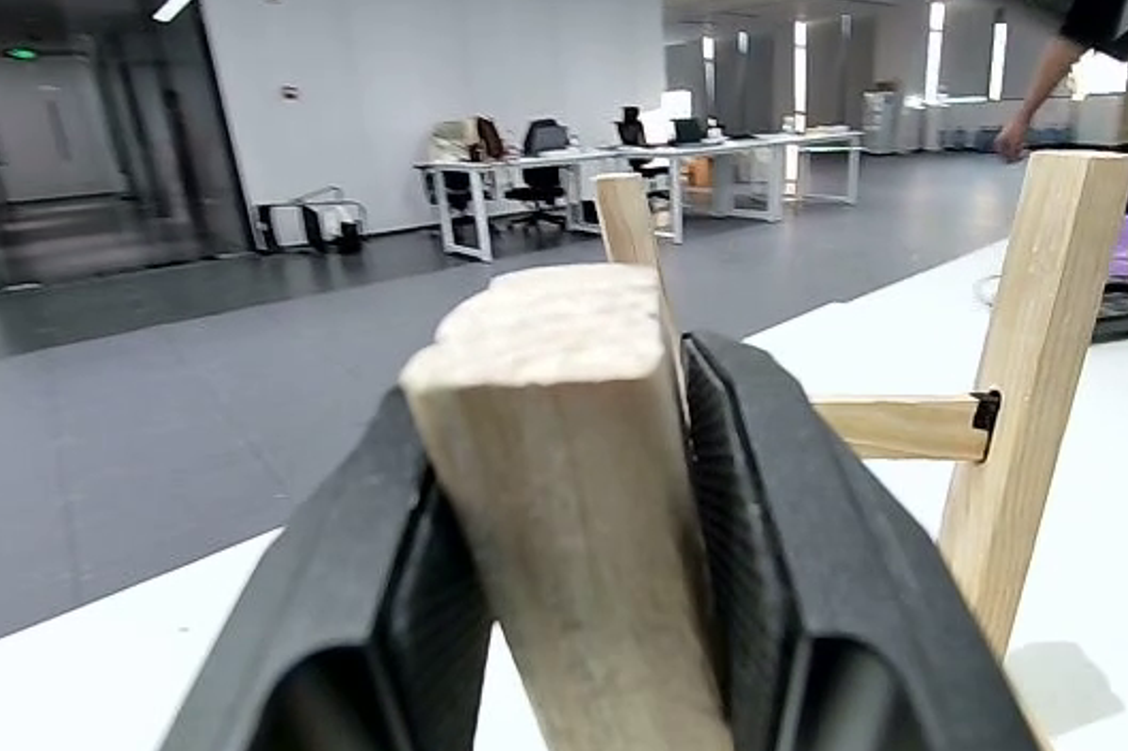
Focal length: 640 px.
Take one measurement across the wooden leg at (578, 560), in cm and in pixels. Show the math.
Physical size ≈ 2.4 cm
Edges: (483, 579), (698, 537)
Size in the image = √((698 − 483)² + (579 − 537)²) = 219 px
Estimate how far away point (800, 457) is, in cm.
6.4
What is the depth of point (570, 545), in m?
0.067
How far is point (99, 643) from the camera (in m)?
0.337
